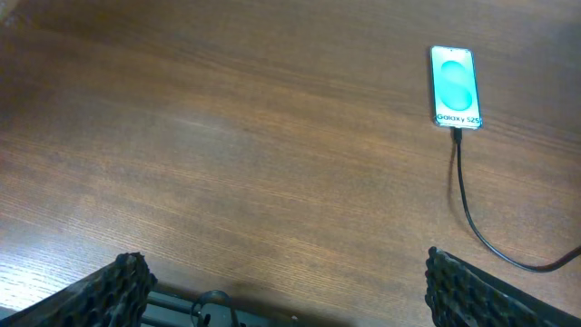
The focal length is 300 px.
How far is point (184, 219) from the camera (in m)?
0.384
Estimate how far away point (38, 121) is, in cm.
41.9
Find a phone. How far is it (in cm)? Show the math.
Pixel: (457, 107)
Edges: (433, 88), (476, 86)
Apparent span = sqrt((476 - 433)^2 + (88 - 86)^2) = 43 px
Actual span: about 7.1 cm
Distance from the camera = focal length * actual span / apparent span = 300 * 7.1 / 43 = 49.5 cm
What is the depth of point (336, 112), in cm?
44.8
